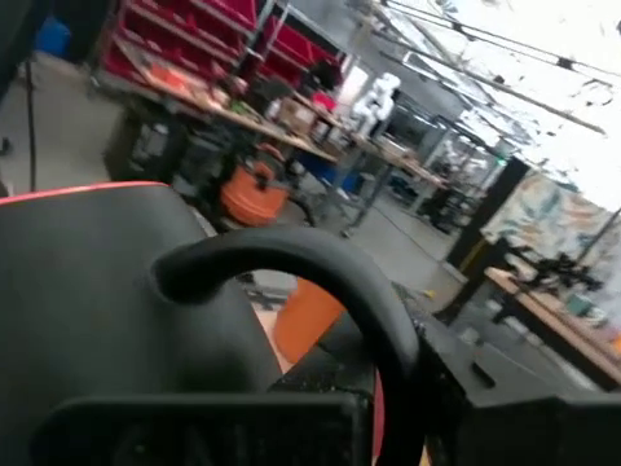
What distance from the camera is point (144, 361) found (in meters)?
0.085

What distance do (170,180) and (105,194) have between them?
305.4 centimetres

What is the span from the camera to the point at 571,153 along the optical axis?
13.860 ft

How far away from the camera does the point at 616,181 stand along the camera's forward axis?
3.890 meters

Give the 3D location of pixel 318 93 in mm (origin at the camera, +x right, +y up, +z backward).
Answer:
(97, 1515, -4582)

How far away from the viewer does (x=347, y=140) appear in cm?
397.1

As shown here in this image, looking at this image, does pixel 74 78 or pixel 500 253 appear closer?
pixel 500 253

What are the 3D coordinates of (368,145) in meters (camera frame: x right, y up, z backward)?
(0.533, 0.803, -3.838)

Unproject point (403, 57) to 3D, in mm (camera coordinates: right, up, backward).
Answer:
(1197, 2263, -5342)

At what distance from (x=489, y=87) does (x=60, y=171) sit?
14.885 ft

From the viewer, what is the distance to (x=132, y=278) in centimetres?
8.8

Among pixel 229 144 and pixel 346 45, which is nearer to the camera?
pixel 229 144

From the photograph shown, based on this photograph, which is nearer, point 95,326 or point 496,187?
point 95,326

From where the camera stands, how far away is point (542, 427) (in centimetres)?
3.6

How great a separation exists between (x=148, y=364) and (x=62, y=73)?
15.386 ft

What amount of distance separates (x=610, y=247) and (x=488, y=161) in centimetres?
175.4

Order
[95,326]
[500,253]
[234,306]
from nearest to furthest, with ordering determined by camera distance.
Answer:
[95,326]
[234,306]
[500,253]

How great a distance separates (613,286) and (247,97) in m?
3.754

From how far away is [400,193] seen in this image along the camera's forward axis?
6.020 m

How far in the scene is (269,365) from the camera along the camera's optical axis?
109mm

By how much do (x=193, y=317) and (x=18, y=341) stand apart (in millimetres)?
31

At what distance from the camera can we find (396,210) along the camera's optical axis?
5780 millimetres

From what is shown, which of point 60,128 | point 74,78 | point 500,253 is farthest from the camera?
point 74,78
